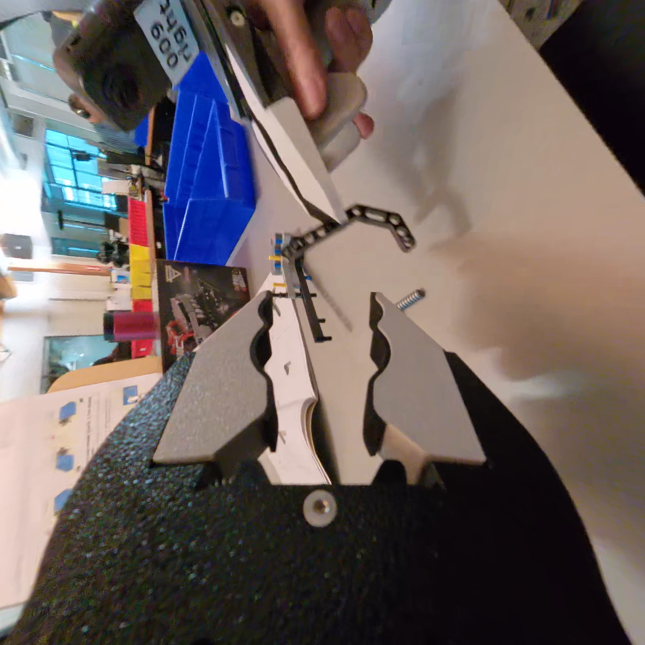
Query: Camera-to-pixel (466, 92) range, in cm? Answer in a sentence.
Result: The camera sees pixel (466, 92) at a depth of 17.1 centimetres.
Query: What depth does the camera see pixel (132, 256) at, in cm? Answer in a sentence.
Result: Along the camera's viewing axis, pixel (132, 256) is 182.0 centimetres out.
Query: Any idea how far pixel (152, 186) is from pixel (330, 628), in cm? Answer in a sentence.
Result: The straight-line distance between pixel (152, 186) and pixel (330, 628) is 502.8 centimetres.
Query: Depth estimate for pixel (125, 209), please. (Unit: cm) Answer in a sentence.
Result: The camera is separated from pixel (125, 209) by 486.8 centimetres.
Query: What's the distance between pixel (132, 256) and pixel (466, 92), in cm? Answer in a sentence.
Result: Measured point to point, pixel (132, 256) and pixel (466, 92) are 216.5 centimetres apart.
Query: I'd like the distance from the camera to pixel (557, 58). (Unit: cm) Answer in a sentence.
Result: The distance between the lens and pixel (557, 58) is 15.8 centimetres.
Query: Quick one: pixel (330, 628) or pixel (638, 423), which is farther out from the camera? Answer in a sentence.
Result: Of the pair pixel (638, 423) and pixel (330, 628), the one farther out is pixel (638, 423).
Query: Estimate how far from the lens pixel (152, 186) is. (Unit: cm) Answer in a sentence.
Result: Seen from the camera, pixel (152, 186) lies at a depth of 393.0 centimetres.
